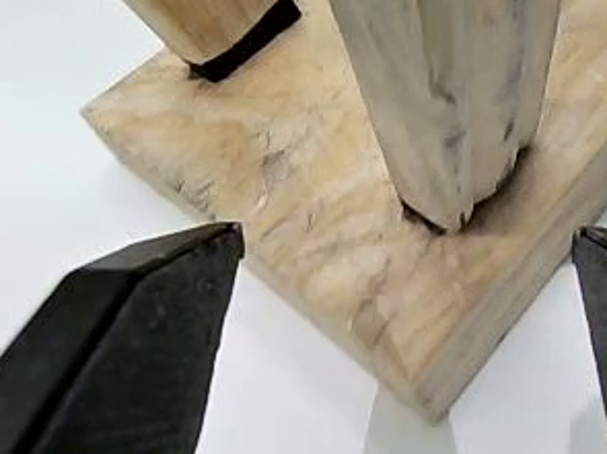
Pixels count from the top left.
**Question:** Is the spot at 268,38 at less than 300 millimeters from the camera?
**Answer:** Yes.

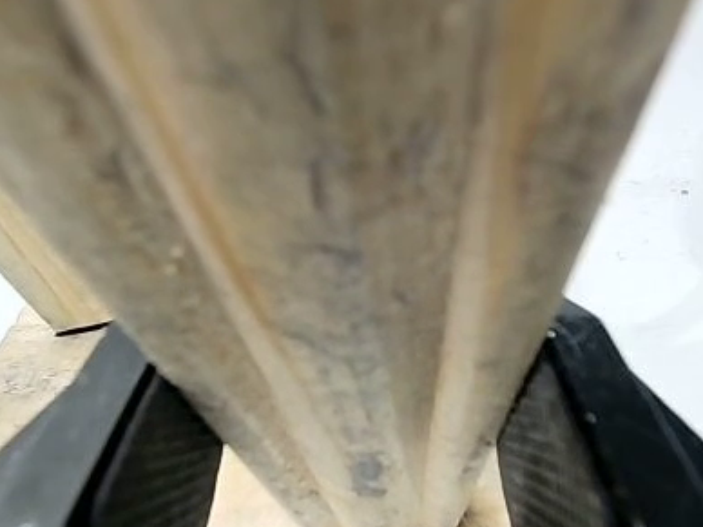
**Question:** Is the spot at 702,230 at less than 430 millimeters from the camera?
**Answer:** Yes.

